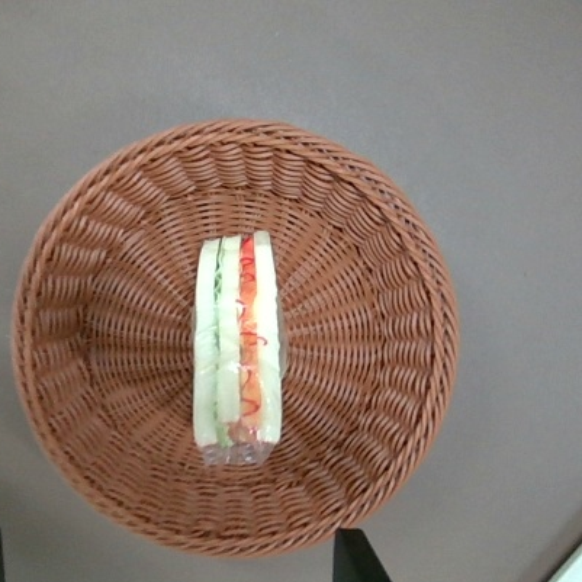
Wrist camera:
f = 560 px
Q1. Tell me how far into the scene the sandwich at [237, 349] sits, measured from the camera. Tell me briefly.
A1. The camera sees the sandwich at [237, 349] at a depth of 32.4 cm.

Q2. Looking at the sandwich at [237, 349], how wide is it? Tell me briefly.
A2. Width-wise, the sandwich at [237, 349] comes in at 5.2 cm.

